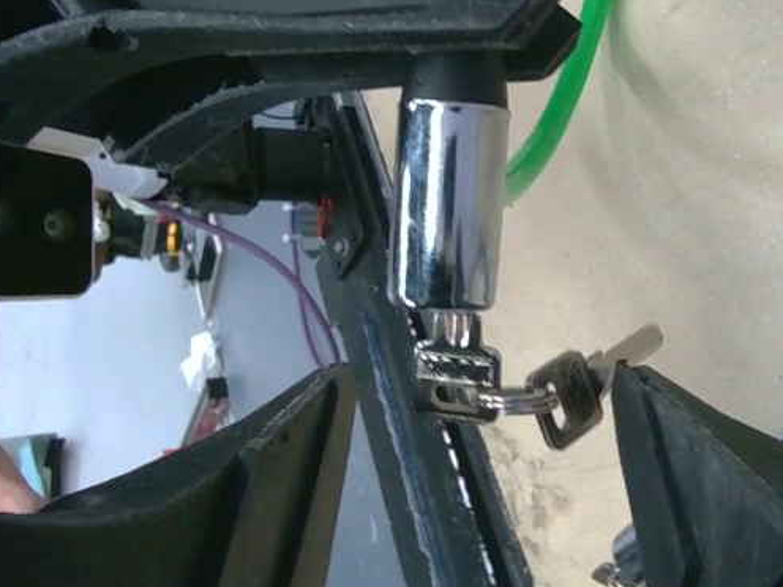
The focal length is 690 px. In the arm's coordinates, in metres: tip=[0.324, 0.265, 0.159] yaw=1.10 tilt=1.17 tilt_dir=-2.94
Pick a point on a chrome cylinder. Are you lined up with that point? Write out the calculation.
Chrome cylinder: pixel (450, 133)
Spot straight below the gripper: (485, 354)
Gap right in the picture ≈ 0.016 m, after correcting for the viewing angle (in raw pixels, the point is left of the landing spot)
Gap up in the picture ≈ 0.044 m
Picture right, in the arm's axes = (cos(yaw), sin(yaw)) = (cos(1.10), sin(1.10)) = (0.454, 0.891)
Picture up, in the arm's axes = (-sin(yaw), cos(yaw)) = (-0.891, 0.454)
Move = gap right * picture right + gap up * picture up = 0.016 * (0.454, 0.891) + 0.044 * (-0.891, 0.454) = (-0.032, 0.034) m
Goal = tip + move = (0.324, 0.265) + (-0.032, 0.034) = (0.292, 0.299) m
Length of the move = sqrt((-0.032)^2 + 0.034^2) = 0.047 m
Lined up (within 0.02 m)? 0.047 >= 0.02, so no
